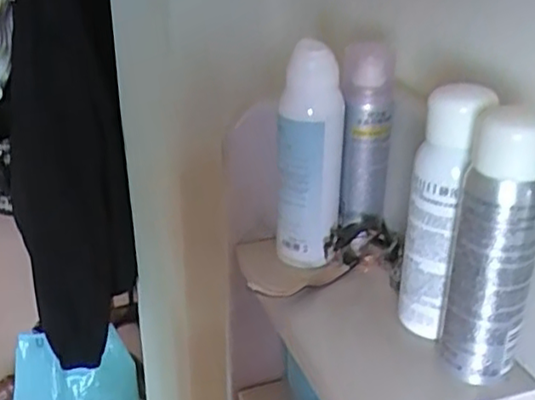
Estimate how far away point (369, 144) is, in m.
0.445
